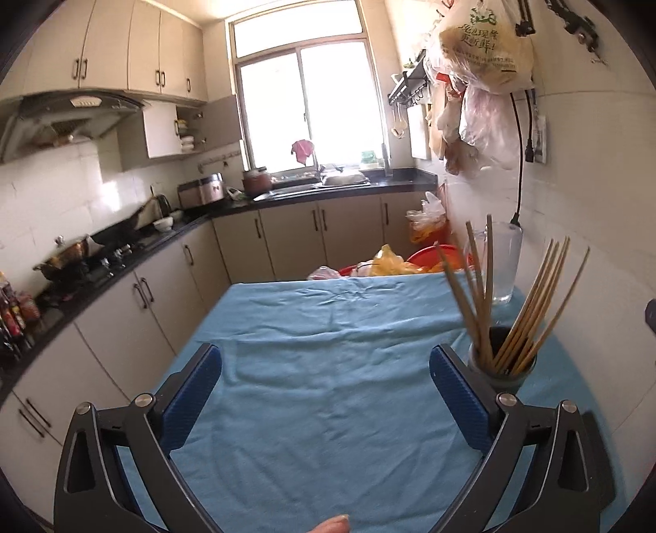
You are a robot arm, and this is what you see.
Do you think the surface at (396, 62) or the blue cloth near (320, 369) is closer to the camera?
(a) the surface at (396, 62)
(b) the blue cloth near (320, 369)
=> b
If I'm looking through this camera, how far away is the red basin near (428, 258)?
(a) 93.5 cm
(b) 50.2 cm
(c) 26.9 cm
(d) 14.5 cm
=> a
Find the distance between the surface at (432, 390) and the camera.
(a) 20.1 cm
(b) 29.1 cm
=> b
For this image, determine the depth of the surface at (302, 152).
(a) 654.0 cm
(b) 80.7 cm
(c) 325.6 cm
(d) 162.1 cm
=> d
